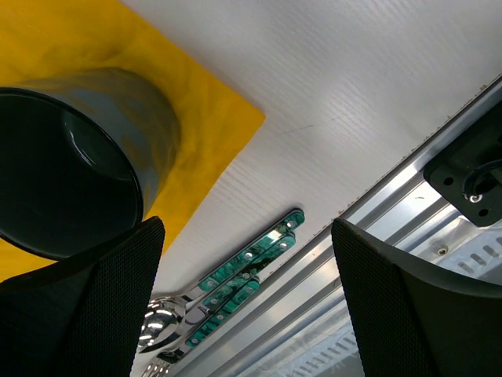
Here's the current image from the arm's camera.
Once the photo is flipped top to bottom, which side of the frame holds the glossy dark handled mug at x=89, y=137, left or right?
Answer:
left
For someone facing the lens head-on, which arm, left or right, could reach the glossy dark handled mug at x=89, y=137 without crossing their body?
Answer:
right
